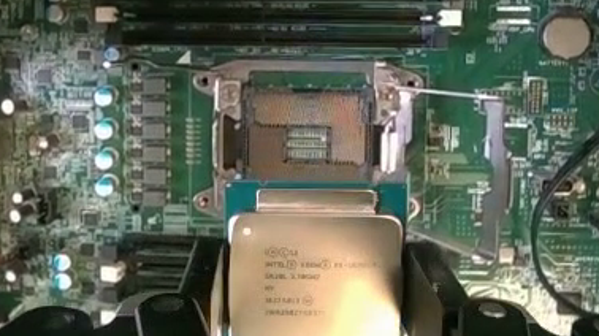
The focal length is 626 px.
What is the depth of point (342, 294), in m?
0.14
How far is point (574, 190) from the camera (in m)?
0.28
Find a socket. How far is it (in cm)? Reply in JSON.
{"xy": [311, 124], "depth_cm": 28.3}
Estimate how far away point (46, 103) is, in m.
0.30
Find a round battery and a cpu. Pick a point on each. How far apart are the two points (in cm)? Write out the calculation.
Round battery: at (567, 34), depth ~ 27.5 cm
Cpu: at (314, 290), depth ~ 14.0 cm
Gap across the image ~ 14.1 cm
Depth gap = 27.5 - 14.0 = 13.5 cm
Distance = sqrt(gap across the image**2 + depth gap**2) = sqrt(14.1**2 + 13.5**2) = 19.5 cm
